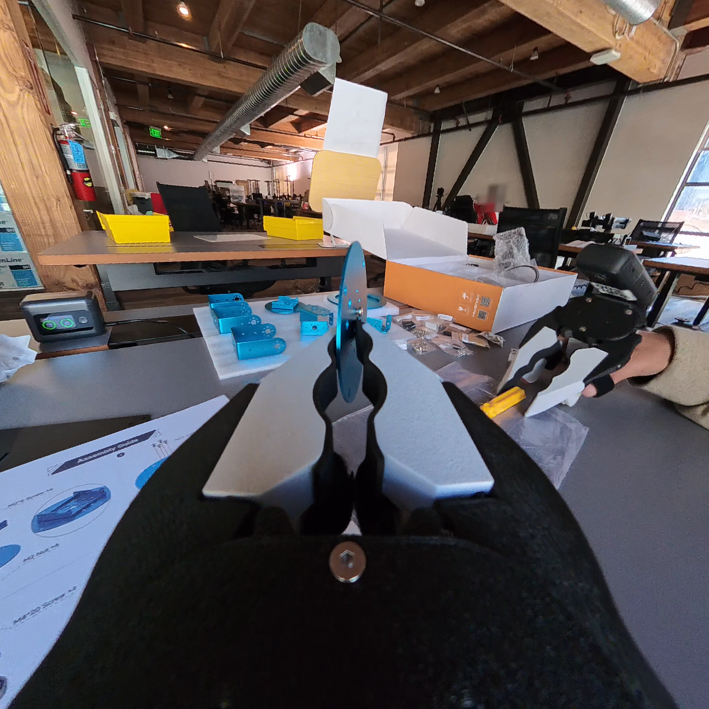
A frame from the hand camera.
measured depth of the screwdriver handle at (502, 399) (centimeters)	32.5
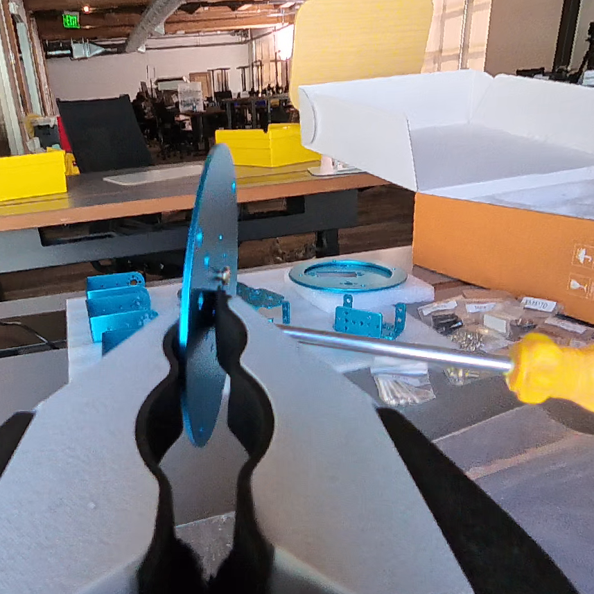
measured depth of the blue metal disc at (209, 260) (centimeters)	13.6
